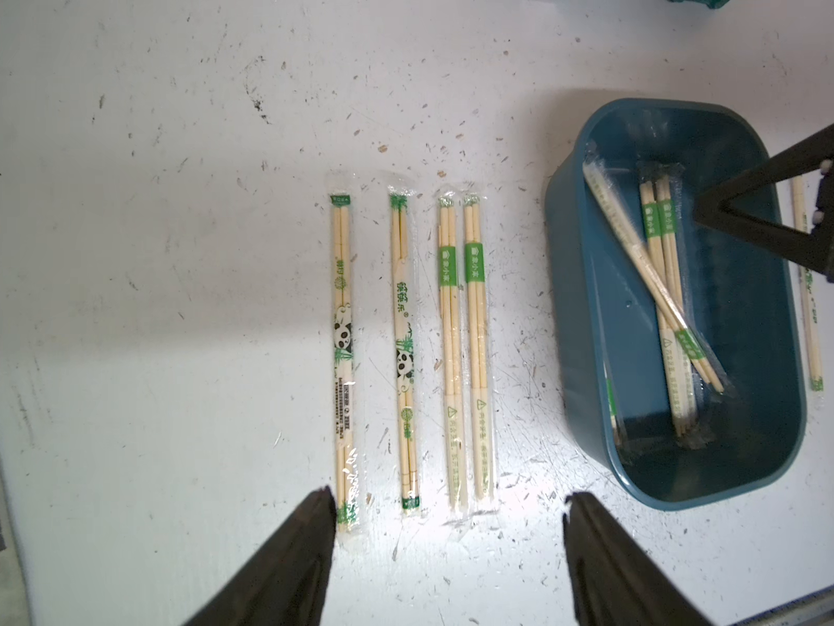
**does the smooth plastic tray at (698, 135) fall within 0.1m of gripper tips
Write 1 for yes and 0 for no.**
0

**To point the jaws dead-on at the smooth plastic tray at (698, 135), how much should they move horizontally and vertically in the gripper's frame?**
right 0.189m and up 0.080m

